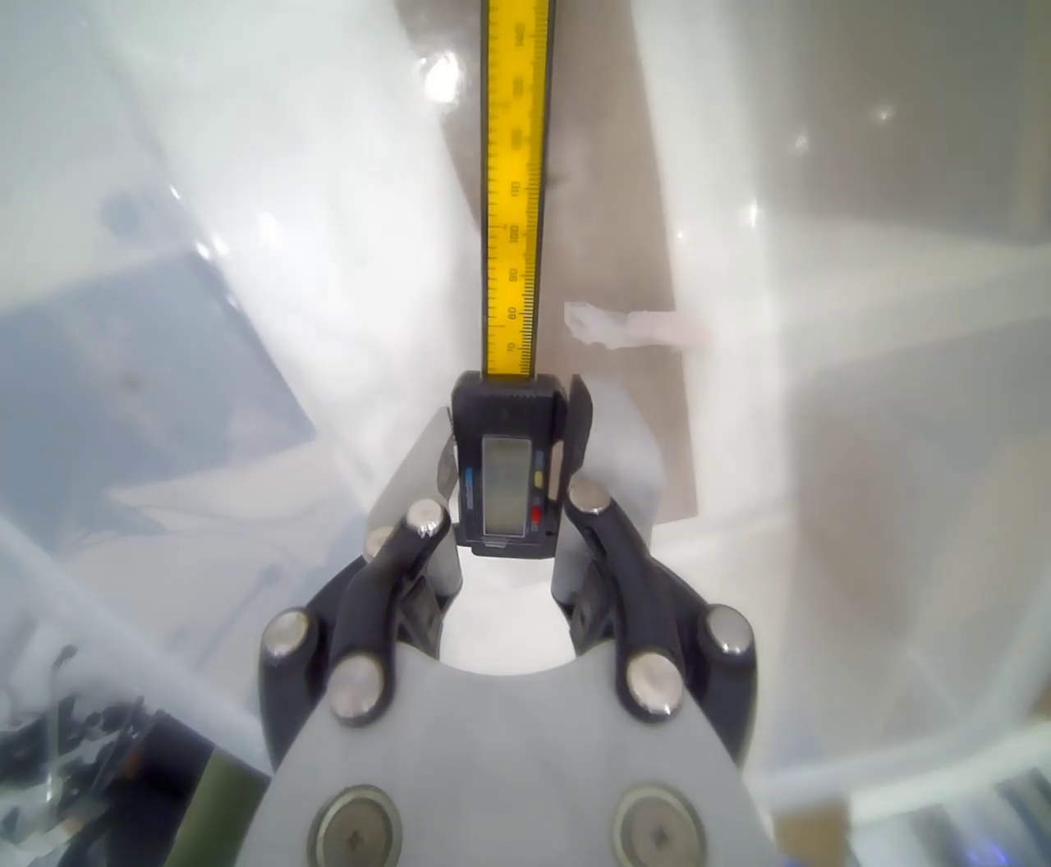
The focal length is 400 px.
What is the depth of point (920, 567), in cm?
19.6
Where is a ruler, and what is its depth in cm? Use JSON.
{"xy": [516, 28], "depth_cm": 7.6}
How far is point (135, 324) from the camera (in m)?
0.142
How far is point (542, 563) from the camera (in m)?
0.197
